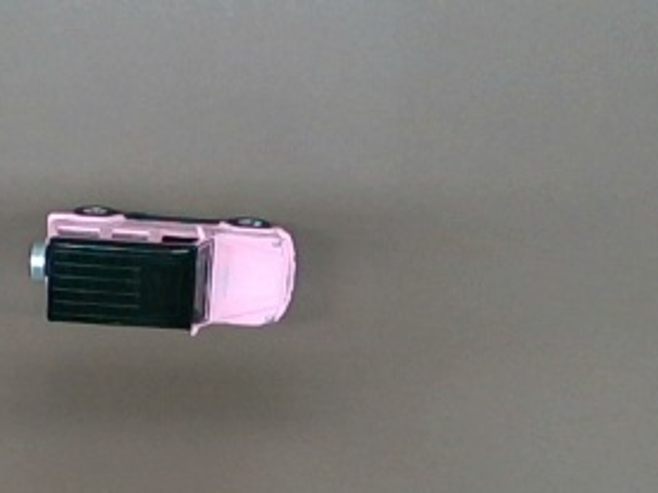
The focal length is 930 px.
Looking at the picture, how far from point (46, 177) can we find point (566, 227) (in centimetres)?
27.1

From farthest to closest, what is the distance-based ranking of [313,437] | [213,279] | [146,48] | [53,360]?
[313,437] → [53,360] → [146,48] → [213,279]

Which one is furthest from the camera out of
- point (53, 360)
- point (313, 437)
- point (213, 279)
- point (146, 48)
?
point (313, 437)

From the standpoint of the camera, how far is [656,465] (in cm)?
54.7

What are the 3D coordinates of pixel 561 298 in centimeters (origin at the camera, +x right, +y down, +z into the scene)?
(12.0, 2.8, 51.7)

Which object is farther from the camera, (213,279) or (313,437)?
(313,437)

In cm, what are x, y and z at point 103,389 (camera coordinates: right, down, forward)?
(-12.3, 7.8, 49.3)

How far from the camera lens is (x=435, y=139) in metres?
0.487

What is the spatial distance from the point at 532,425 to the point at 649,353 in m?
0.072

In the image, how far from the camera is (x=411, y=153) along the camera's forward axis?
0.487 m

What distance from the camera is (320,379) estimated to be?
1.673ft

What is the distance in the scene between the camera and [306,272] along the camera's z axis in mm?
494

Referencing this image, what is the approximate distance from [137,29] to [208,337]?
0.540 feet

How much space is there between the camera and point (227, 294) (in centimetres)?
42.9

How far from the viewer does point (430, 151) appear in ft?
1.601

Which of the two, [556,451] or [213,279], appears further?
[556,451]

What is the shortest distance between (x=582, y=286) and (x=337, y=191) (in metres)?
0.141

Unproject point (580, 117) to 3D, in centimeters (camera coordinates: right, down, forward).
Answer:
(12.4, -6.4, 49.5)

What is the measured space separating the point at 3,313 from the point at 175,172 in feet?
0.393

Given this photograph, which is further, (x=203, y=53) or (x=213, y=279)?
(x=203, y=53)

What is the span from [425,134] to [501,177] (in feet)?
0.151

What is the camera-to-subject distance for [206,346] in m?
0.496

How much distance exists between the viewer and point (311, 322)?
0.501 metres
